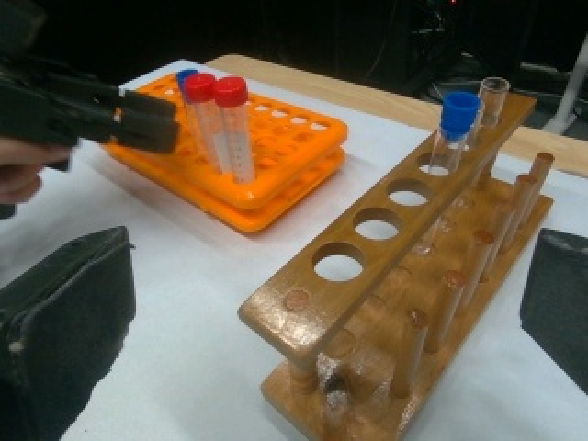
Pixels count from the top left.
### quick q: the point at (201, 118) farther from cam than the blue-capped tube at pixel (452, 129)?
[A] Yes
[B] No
[A]

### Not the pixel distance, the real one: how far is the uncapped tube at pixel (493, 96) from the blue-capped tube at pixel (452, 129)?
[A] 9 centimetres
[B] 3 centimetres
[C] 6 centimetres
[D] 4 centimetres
[C]

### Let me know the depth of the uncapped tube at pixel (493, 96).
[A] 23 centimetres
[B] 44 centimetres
[A]

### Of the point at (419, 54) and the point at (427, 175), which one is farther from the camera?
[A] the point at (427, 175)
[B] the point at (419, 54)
[B]

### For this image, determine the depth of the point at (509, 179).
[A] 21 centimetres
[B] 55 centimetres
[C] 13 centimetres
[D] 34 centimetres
[D]

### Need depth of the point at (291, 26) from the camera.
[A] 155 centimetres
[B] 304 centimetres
[A]

